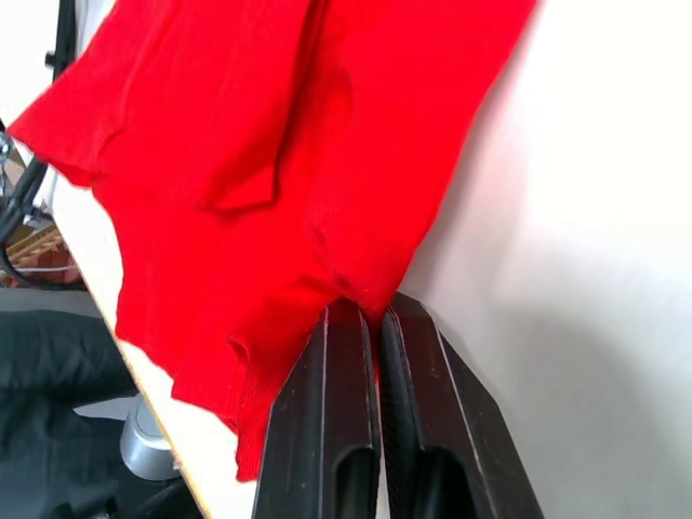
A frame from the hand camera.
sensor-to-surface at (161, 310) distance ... 152 millimeters
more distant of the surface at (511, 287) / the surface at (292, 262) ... the surface at (292, 262)
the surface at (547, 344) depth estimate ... 76 millimeters
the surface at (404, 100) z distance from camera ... 83 millimeters
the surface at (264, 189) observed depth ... 116 millimeters
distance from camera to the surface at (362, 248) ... 84 millimeters
